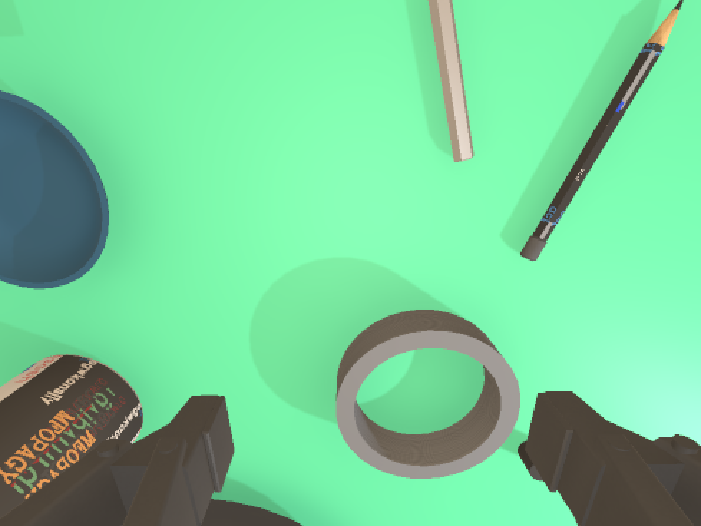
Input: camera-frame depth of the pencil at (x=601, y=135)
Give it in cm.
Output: 16.3 cm
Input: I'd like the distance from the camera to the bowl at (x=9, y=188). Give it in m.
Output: 0.166 m
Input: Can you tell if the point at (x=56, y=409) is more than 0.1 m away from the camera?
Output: yes
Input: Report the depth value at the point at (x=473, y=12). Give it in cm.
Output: 15.5 cm
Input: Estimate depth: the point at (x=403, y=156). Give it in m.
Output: 0.171 m
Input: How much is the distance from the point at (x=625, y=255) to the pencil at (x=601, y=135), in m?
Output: 0.064 m
